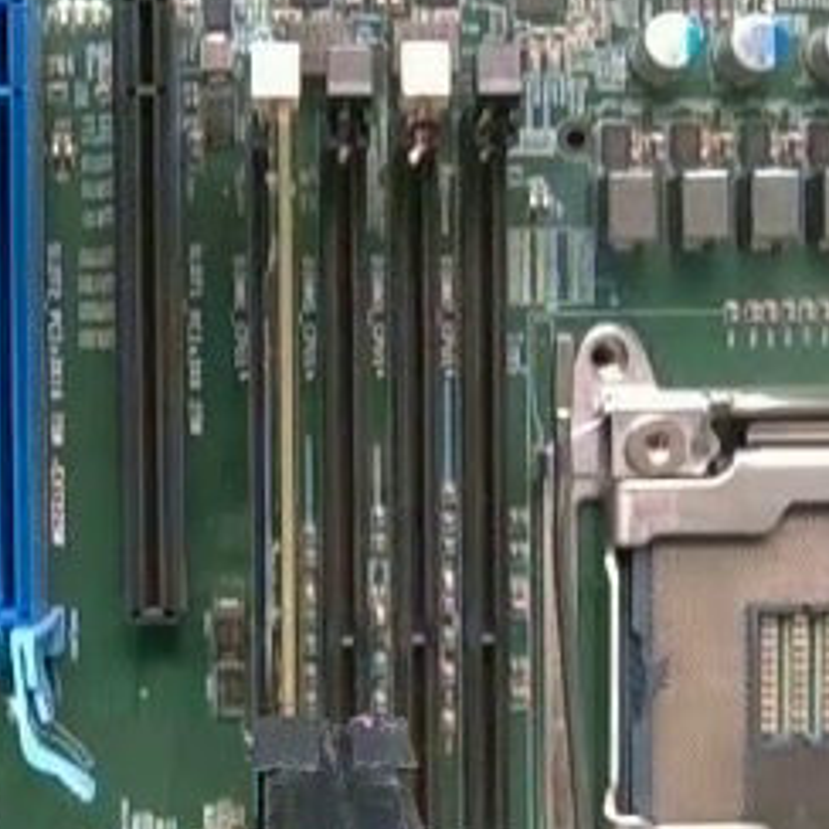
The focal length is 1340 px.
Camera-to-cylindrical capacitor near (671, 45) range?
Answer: The range from the camera to the cylindrical capacitor near (671, 45) is 192 millimeters.
